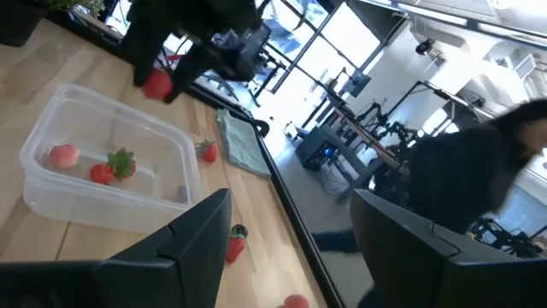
nearest to cam (pixel (445, 233)|pixel (168, 168)): Pixel (445, 233)
nearer the camera, pixel (378, 121) or pixel (33, 227): Pixel (33, 227)
depth to pixel (344, 168): 3583 mm
sensor-to-pixel (336, 102) distance: 3686 mm
pixel (326, 276) depth estimate: 475 mm
pixel (168, 168) to pixel (344, 168) straight line: 3351 mm
pixel (445, 233)–pixel (326, 276) distance: 449 mm
line length pixel (33, 227) to pixel (336, 102): 3673 mm
